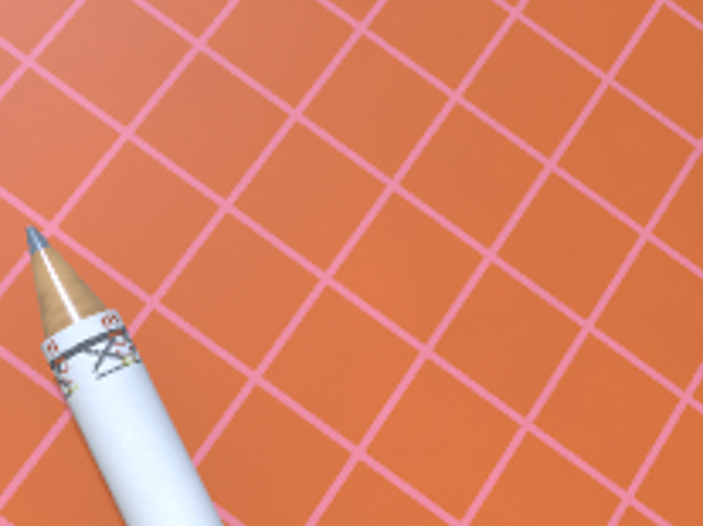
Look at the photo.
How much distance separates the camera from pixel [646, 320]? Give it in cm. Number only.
19.2
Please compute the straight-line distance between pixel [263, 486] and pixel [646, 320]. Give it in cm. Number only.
8.0
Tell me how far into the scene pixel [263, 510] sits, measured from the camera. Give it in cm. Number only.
16.7
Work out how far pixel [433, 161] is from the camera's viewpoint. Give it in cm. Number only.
19.0
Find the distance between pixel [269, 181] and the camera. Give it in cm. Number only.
18.1
